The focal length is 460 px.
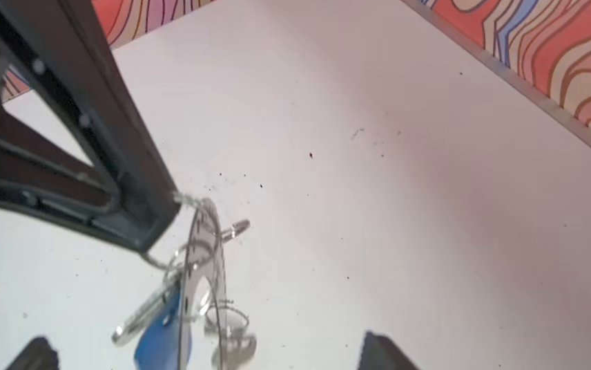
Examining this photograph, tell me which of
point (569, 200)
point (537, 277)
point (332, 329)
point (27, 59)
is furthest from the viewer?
point (569, 200)

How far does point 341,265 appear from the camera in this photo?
20.56 inches

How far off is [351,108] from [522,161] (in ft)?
0.64

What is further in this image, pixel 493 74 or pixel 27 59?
pixel 493 74

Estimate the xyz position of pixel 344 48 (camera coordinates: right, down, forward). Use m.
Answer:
(0.065, -0.185, 0.669)

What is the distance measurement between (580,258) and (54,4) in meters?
0.57

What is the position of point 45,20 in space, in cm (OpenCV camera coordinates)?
(-5.4, -3.3, 8.8)

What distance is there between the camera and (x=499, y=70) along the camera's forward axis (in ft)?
2.25

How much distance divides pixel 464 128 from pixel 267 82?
9.80 inches

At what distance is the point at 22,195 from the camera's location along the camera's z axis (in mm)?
107

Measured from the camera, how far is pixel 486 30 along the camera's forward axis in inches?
27.08

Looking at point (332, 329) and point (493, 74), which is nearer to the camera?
point (332, 329)

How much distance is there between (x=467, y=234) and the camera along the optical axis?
551 millimetres

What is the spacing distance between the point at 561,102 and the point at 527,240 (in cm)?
20.7

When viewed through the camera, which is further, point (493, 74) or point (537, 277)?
point (493, 74)

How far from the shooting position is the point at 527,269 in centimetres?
53.9

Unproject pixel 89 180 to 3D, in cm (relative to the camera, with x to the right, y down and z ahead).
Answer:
(-5.4, -0.1, 11.4)

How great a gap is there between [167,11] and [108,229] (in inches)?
27.16

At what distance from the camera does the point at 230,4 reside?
0.70 meters

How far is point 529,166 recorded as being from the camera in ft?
1.96

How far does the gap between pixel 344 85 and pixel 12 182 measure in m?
0.56

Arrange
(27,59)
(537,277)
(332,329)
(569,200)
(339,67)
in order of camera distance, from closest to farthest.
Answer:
(27,59)
(332,329)
(537,277)
(569,200)
(339,67)

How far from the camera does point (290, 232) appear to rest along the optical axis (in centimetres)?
53.4
